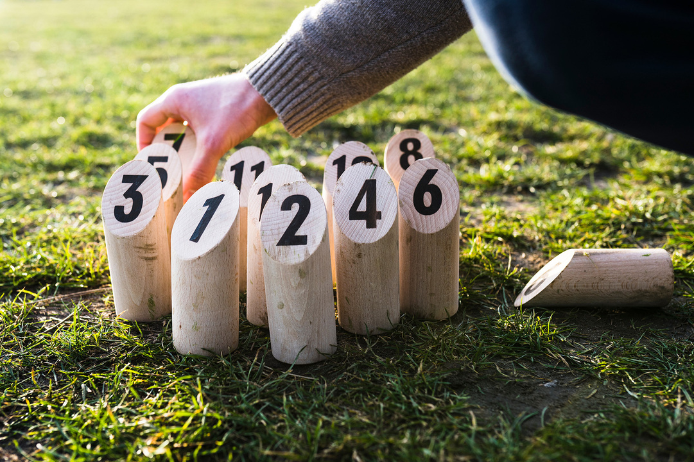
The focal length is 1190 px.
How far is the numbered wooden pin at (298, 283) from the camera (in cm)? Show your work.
Edges: (291, 182), (306, 364)
True size: about 15.5 cm
Size in pixels = sqrt((306 - 291)^2 + (364 - 182)^2) = 183 px
Depth = focal length * true size / size in pixels = 1190 * 15.5 / 183 = 100.8 cm
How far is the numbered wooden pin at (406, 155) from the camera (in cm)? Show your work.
Edges: (386, 171), (426, 135)
True size: about 5.3 cm
Size in pixels = sqrt((426 - 386)^2 + (171 - 135)^2) = 54 px
Depth = focal length * true size / size in pixels = 1190 * 5.3 / 54 = 116.8 cm
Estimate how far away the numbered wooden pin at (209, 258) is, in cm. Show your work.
Edges: (207, 183), (207, 355)
True size: about 14.7 cm
Size in pixels = 355 - 183 = 172 px
Depth = focal length * true size / size in pixels = 1190 * 14.7 / 172 = 101.7 cm
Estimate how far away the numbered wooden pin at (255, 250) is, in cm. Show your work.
Edges: (288, 165), (249, 322)
True size: about 14.6 cm
Size in pixels = sqrt((288 - 249)^2 + (322 - 165)^2) = 162 px
Depth = focal length * true size / size in pixels = 1190 * 14.6 / 162 = 107.2 cm
